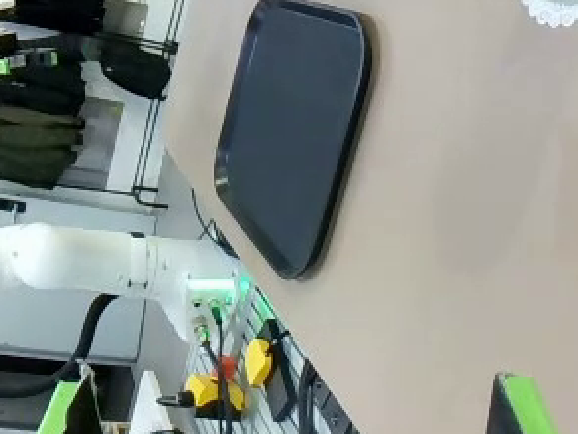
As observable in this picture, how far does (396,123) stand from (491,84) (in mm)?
117

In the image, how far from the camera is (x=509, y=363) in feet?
1.376

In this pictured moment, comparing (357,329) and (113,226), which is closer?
(357,329)

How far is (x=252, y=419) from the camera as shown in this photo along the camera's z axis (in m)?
1.118

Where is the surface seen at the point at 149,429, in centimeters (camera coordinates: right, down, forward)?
(-28.1, 43.0, 139.7)

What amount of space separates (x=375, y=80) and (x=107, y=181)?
4.326 meters

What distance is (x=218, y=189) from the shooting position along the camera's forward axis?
0.911 metres

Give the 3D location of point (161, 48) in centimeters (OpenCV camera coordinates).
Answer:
(-81.5, -107.3, 446.3)

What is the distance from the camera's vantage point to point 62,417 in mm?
128

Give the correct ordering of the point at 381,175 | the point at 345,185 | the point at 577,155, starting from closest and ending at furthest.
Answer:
the point at 577,155
the point at 381,175
the point at 345,185

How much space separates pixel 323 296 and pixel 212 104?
481 mm

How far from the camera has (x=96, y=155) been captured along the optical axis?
4.659 metres

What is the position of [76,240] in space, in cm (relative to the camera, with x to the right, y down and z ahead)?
(-34.5, 4.0, 113.3)

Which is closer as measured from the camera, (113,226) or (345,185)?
(345,185)

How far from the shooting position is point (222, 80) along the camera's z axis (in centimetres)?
101.5

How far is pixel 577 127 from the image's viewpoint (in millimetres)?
391

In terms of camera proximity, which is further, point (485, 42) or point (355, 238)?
point (355, 238)

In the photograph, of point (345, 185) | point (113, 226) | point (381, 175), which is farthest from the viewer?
point (113, 226)

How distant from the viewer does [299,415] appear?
0.955 meters

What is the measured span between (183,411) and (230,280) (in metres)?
0.299

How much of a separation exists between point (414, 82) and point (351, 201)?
12.3 centimetres

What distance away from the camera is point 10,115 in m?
4.123

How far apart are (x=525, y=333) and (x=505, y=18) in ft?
0.685
